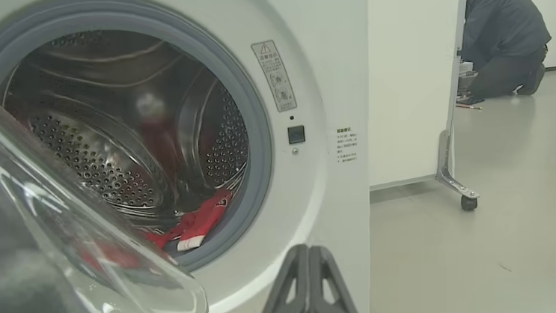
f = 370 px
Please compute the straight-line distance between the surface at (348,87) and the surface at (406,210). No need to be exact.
Approx. 0.89 metres.
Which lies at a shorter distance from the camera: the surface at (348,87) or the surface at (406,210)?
The surface at (348,87).
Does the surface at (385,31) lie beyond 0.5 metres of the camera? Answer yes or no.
Yes.
